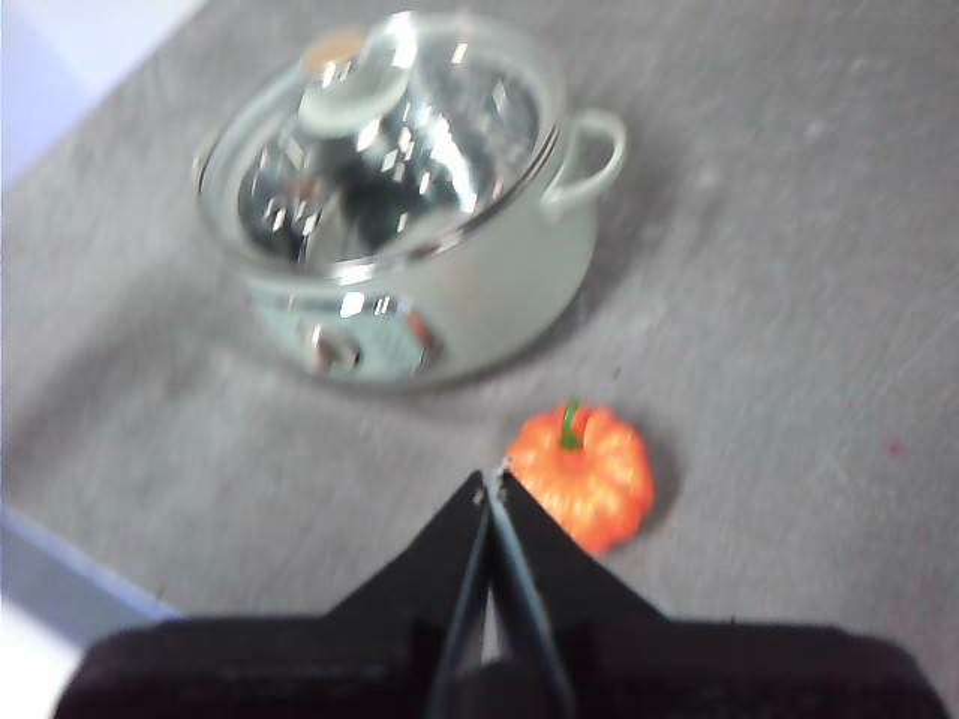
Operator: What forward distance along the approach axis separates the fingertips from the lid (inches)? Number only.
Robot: 16.6
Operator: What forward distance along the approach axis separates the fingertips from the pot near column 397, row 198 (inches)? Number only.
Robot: 17.2
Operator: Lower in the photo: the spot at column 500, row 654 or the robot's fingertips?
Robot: the spot at column 500, row 654
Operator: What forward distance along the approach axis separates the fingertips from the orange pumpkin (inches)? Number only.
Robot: 8.1
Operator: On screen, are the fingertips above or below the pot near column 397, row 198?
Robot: below
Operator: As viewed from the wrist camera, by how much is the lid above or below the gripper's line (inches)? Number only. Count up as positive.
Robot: 0.6
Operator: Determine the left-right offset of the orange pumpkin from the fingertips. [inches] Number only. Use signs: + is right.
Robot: 1.9
